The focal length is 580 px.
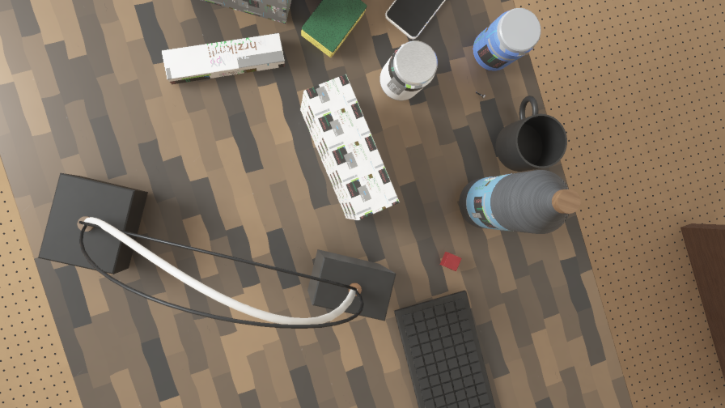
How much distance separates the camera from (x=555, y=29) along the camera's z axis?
200.3 centimetres

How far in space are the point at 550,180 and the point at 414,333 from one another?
37.2 cm

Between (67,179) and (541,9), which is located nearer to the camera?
(67,179)

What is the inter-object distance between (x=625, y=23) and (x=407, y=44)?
149.5cm

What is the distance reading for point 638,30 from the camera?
2045 mm

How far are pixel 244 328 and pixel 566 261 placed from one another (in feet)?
1.892

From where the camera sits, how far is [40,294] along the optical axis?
1773 mm

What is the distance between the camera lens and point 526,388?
1034 millimetres

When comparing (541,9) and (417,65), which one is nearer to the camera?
(417,65)

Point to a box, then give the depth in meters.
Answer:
(223, 58), 0.927 meters

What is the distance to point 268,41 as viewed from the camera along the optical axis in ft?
3.072

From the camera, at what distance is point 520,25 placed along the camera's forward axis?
904mm

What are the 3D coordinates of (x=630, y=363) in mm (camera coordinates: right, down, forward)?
(939, 559, 2035)

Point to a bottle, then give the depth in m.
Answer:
(519,202), 0.777 m

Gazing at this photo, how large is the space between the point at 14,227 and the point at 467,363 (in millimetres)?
1466

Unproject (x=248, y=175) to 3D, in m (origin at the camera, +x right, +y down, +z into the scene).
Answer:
(-0.190, -0.048, 0.970)

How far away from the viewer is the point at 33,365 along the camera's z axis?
1769 mm

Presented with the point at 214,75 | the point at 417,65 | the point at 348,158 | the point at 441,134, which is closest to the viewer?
the point at 348,158

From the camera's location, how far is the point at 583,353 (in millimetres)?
1049

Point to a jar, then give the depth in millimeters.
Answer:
[506,39], 901 millimeters
